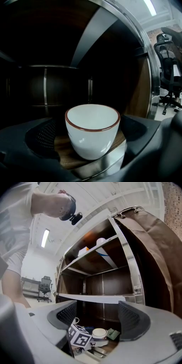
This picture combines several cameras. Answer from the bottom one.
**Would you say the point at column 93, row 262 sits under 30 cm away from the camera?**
No

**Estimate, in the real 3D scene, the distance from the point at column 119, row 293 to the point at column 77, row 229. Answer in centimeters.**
Roughly 268.4 cm

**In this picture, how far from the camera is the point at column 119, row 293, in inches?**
Roughly 19.7 in

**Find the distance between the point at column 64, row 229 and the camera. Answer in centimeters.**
Roughly 187.6 cm

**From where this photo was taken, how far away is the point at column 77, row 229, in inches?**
Roughly 75.9 in

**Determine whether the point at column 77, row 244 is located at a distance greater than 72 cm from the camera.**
No

